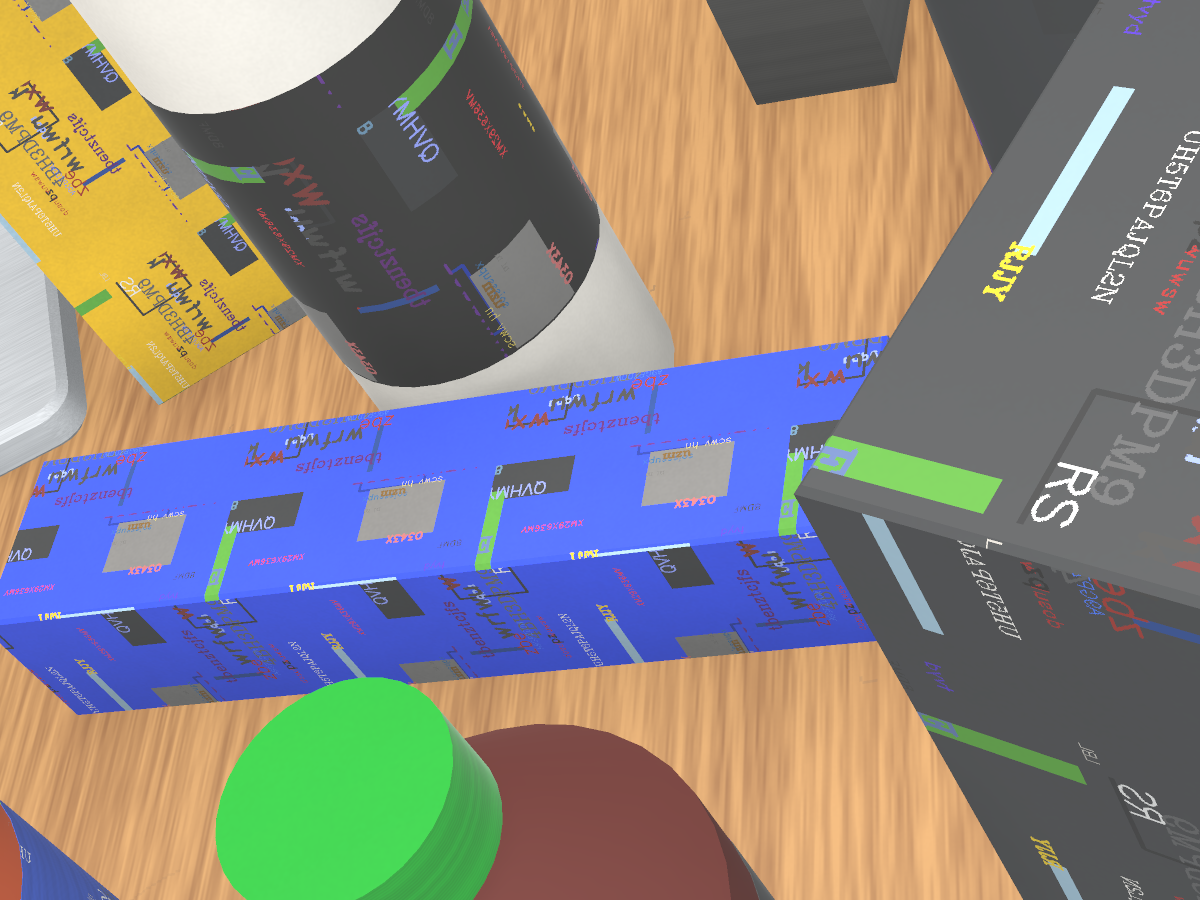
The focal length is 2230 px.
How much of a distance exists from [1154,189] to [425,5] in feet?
0.607

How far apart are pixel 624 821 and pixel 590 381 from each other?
159 mm

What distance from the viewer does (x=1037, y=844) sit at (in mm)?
261

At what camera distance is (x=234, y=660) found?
439mm

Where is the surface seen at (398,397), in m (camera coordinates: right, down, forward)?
(-0.039, -0.010, 0.434)

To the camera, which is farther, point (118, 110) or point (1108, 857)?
point (118, 110)

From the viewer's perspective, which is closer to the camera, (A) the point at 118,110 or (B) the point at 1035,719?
(B) the point at 1035,719

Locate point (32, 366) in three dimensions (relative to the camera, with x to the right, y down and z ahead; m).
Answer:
(-0.135, -0.020, 0.530)

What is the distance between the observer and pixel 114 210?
0.483 metres

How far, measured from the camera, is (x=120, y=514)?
0.446 m

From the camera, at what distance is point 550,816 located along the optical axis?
262 mm

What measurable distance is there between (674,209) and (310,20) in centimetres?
14.3

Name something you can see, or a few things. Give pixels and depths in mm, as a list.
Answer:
- box [442,540]: 406 mm

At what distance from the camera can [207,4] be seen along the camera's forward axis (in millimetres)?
357

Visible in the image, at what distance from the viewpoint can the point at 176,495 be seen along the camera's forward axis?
0.443 m

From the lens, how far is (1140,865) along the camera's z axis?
24.8 cm

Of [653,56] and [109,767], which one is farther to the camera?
[653,56]

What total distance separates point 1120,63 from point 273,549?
0.750 feet
